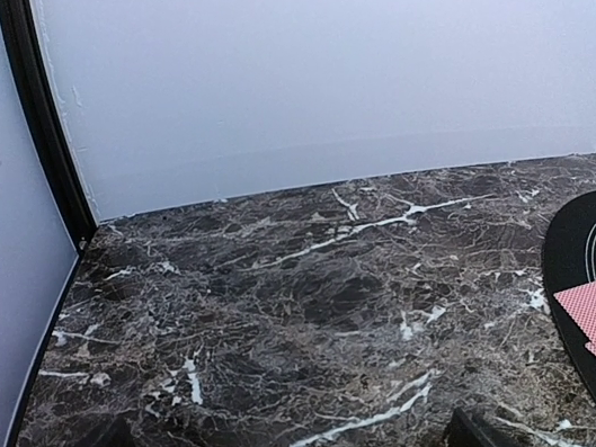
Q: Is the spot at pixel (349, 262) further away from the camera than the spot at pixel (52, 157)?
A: no
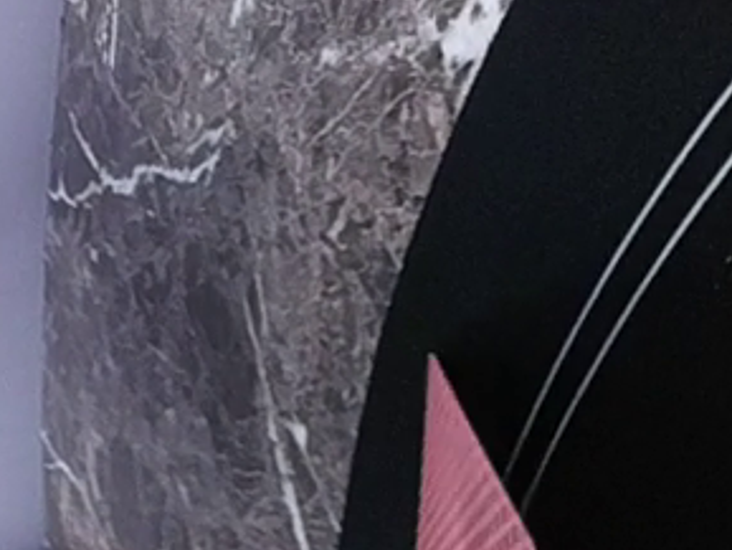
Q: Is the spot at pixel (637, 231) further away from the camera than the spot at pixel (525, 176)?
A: no
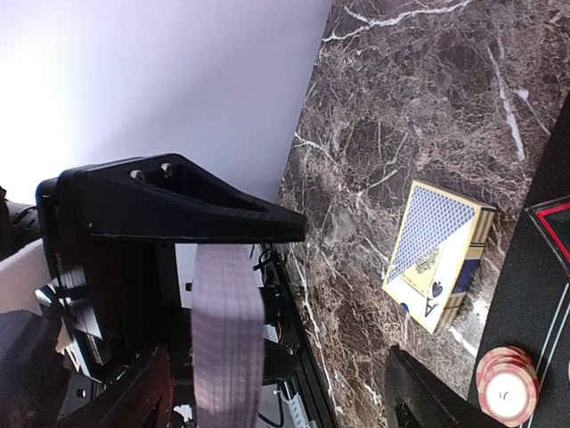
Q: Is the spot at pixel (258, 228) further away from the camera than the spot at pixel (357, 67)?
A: no
